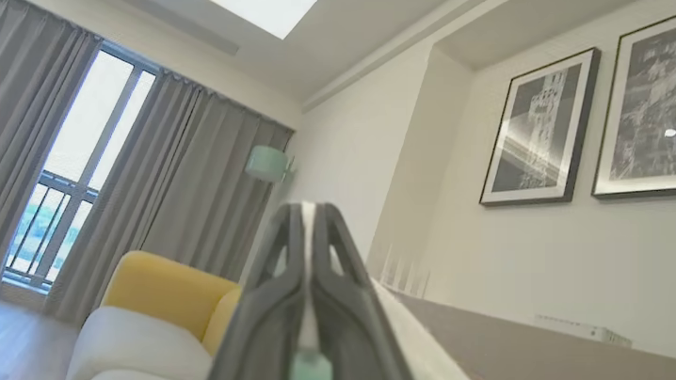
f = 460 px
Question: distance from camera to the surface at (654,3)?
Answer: Depth: 166.9cm.

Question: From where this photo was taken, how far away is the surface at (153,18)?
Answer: Roughly 356.7cm from the viewpoint.

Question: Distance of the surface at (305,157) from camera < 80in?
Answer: No

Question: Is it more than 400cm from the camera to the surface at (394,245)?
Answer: No

